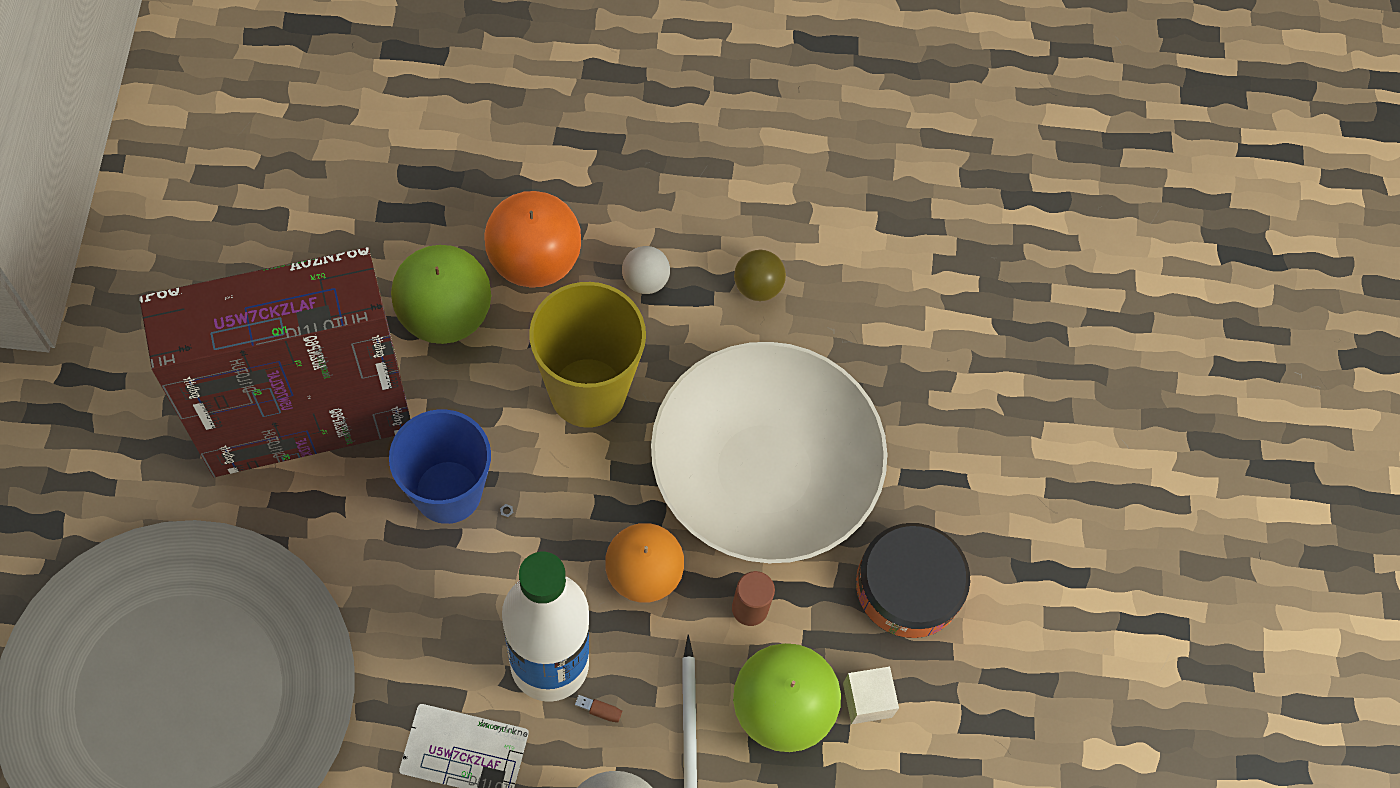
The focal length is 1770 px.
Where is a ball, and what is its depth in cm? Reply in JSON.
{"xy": [760, 275], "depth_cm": 144.3}
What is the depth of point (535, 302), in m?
1.47
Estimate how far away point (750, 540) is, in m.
1.38
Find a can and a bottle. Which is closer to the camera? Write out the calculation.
Can: pixel (912, 580), depth ≈ 135.5 cm
Bottle: pixel (546, 629), depth ≈ 118.9 cm
Comparison: 118.9 < 135.5
Answer: bottle
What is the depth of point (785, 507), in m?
1.41
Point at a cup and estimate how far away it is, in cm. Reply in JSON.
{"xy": [441, 464], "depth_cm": 140.3}
